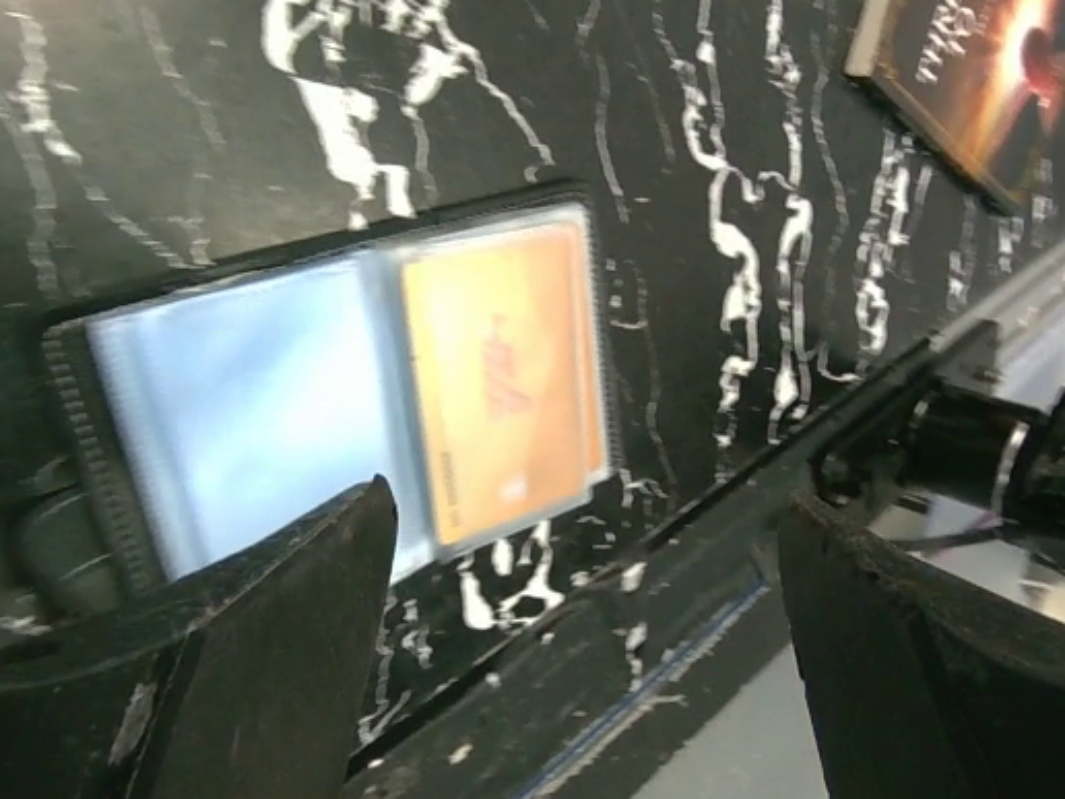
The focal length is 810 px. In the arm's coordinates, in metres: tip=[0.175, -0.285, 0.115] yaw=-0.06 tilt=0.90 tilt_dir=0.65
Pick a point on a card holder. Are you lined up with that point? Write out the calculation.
Card holder: at (339, 395)
Where the gripper would land if lowered straight down: (346, 391)
Gap right in the picture ≈ -0.002 m
Gap up in the picture ≈ 0.000 m
Picture right, in the arm's axes = (cos(yaw), sin(yaw)) = (cos(-0.06), sin(-0.06)) = (0.998, -0.060)
Picture up, in the arm's axes = (-sin(yaw), cos(yaw)) = (0.060, 0.998)
Move = gap right * picture right + gap up * picture up = -0.002 * (0.998, -0.060) + 0.000 * (0.060, 0.998) = (-0.002, 0.000) m
Target = tip + move = (0.175, -0.285) + (-0.002, 0.000) = (0.173, -0.285) m
Length of the move = sqrt((-0.002)^2 + 0.000^2) = 0.002 m
Lined up (within 0.02 m)? 0.002 < 0.02, so yes
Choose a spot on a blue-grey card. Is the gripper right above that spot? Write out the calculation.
Blue-grey card: at (246, 407)
Where the gripper would land if lowered straight down: (346, 391)
Gap right in the picture ≈ -0.025 m
Gap up in the picture ≈ 0.001 m
Picture right, in the arm's axes = (cos(yaw), sin(yaw)) = (cos(-0.06), sin(-0.06)) = (0.998, -0.060)
Picture up, in the arm's axes = (-sin(yaw), cos(yaw)) = (0.060, 0.998)
Move = gap right * picture right + gap up * picture up = -0.025 * (0.998, -0.060) + 0.001 * (0.060, 0.998) = (-0.025, 0.002) m
Target = tip + move = (0.175, -0.285) + (-0.025, 0.002) = (0.150, -0.283) m
Length of the move = sqrt((-0.025)^2 + 0.002^2) = 0.025 m
Lined up (within 0.02 m)? 0.025 >= 0.02, so no
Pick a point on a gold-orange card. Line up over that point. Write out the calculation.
Gold-orange card: at (498, 380)
Where the gripper would land if lowered straight down: (346, 391)
Gap right in the picture ≈ 0.046 m
Gap up in the picture ≈ -0.006 m
Picture right, in the arm's axes = (cos(yaw), sin(yaw)) = (cos(-0.06), sin(-0.06)) = (0.998, -0.060)
Picture up, in the arm's axes = (-sin(yaw), cos(yaw)) = (0.060, 0.998)
Move = gap right * picture right + gap up * picture up = 0.046 * (0.998, -0.060) + (-0.006) * (0.060, 0.998) = (0.046, -0.009) m
Target = tip + move = (0.175, -0.285) + (0.046, -0.009) = (0.221, -0.294) m
Length of the move = sqrt(0.046^2 + (-0.009)^2) = 0.047 m
Lined up before moving (within 0.02 m)? 0.047 >= 0.02, so no
